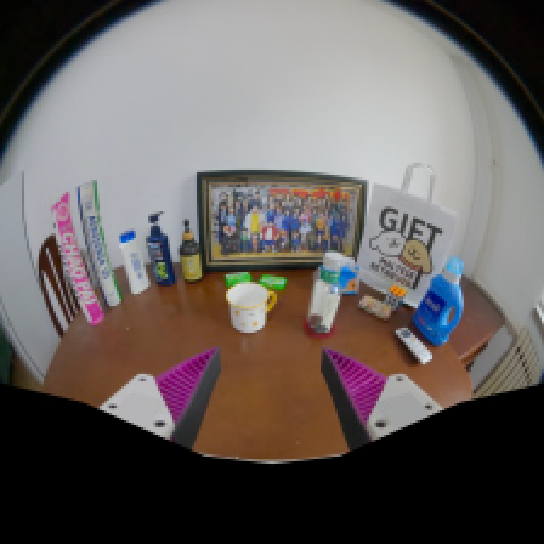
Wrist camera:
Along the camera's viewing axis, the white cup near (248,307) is 45.5 cm out.
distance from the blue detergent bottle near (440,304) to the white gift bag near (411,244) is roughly 21.0 cm
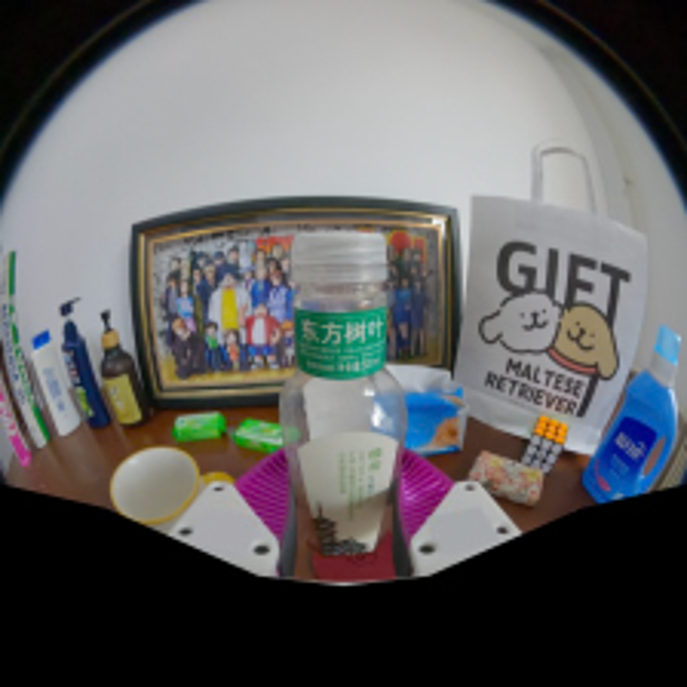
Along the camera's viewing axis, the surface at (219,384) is 42.7 cm out.
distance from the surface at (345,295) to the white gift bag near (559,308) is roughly 33.6 cm
